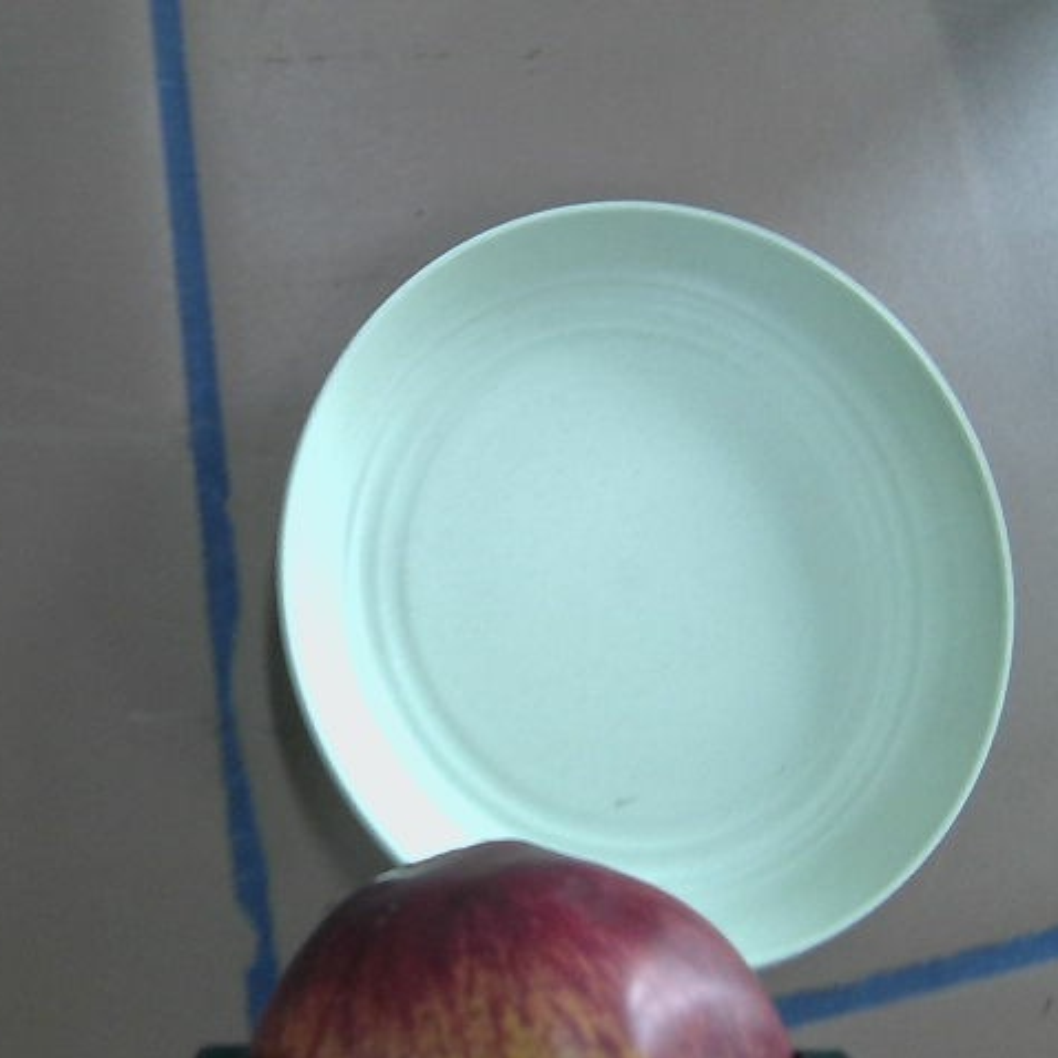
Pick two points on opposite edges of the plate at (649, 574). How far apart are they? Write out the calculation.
True size ~ 23.0 cm
Edge pixels: (293, 461), (1009, 668)
Size in pixels = sqrt((1009 - 293)**2 + (668 - 461)**2) = 745 px
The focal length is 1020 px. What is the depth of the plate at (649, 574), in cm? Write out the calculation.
Distance from the camera = focal length * true size / size in pixels = 1020 * 23.0 / 745 = 31.5 cm
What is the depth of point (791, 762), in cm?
32.2
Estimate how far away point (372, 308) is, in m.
0.335
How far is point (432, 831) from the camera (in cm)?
28.8
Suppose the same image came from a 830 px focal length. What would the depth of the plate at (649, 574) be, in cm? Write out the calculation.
Distance from the camera = focal length * true size / size in pixels = 830 * 23.0 / 745 = 25.6 cm
